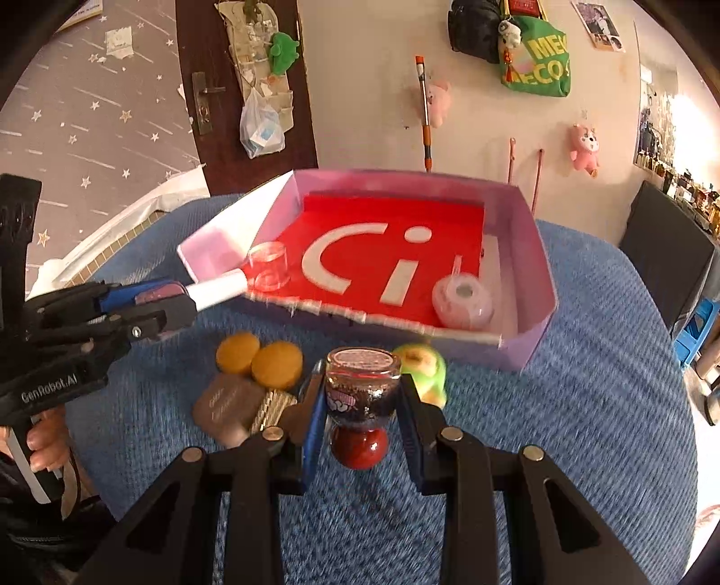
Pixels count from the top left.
> At what distance from the camera does pixel (251,319) appear? Reply in plain English.
Looks like 240mm.
> Which is further into the scene, pixel (525,223) or pixel (444,231)? Reply in plain English.
Pixel (444,231) is deeper.
> If you stretched a string from pixel (250,258) straight to pixel (525,223), how long would it be? Reply in plain English.
Approximately 273mm.
> For pixel (311,469) and pixel (250,258), which is farther from the camera? Reply in plain English.
Pixel (250,258) is deeper.
> What is the distance between the camera and pixel (579,423)? Reply in plain English.
Roughly 136mm from the viewpoint.
